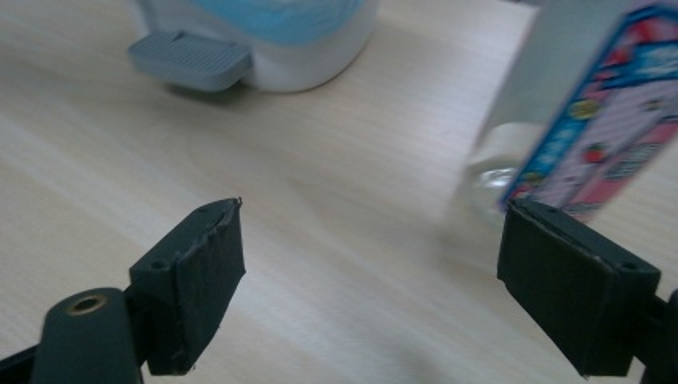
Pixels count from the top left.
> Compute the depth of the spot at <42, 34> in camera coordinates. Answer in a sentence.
In camera coordinates, the spot at <42, 34> has a depth of 10.4 inches.
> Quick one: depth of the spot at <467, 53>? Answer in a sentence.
The z-distance from the camera to the spot at <467, 53> is 11.3 inches.
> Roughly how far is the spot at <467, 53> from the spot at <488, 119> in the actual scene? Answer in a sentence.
The distance from the spot at <467, 53> to the spot at <488, 119> is 3.4 inches.
